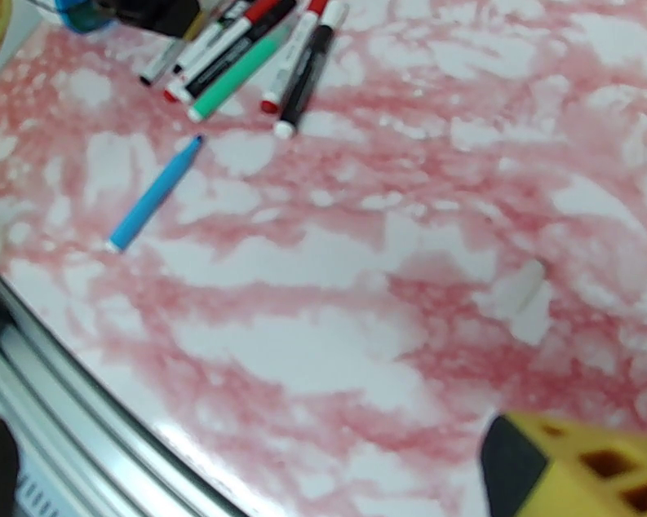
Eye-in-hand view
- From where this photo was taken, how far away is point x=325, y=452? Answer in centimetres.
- around 32.7 centimetres
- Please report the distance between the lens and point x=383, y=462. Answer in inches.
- around 12.4 inches
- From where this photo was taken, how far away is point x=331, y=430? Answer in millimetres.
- around 332 millimetres
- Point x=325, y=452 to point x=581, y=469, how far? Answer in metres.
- around 0.273 metres
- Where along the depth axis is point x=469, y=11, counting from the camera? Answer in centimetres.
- around 41.7 centimetres
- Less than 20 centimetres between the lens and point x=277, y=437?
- no
